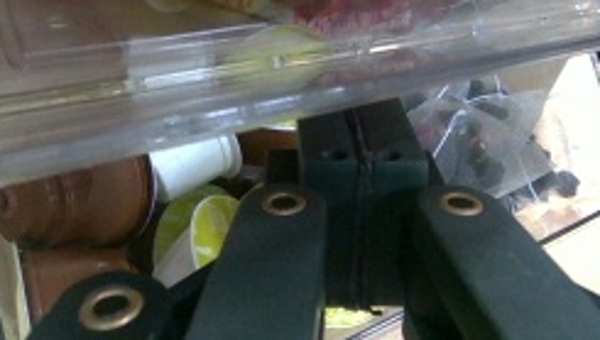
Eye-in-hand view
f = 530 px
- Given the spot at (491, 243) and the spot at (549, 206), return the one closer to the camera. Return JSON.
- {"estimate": "spot at (491, 243)"}
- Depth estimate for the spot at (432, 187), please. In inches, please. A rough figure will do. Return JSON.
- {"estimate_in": 3}
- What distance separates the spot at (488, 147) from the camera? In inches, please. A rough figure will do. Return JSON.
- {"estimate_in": 10}
